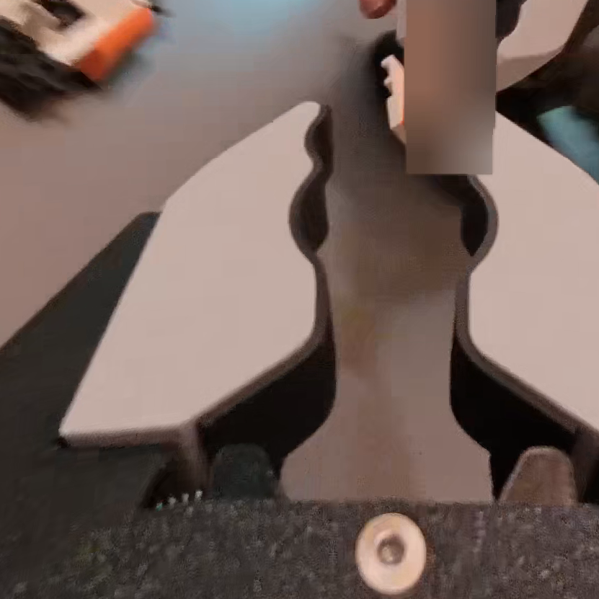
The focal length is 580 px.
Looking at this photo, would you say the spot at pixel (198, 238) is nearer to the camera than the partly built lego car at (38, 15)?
yep
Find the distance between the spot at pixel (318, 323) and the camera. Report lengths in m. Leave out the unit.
0.078
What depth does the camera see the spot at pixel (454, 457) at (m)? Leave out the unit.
0.230
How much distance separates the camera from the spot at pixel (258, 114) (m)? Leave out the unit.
0.241
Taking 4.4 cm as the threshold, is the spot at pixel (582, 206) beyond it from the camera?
yep
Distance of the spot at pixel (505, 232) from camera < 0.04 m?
nope
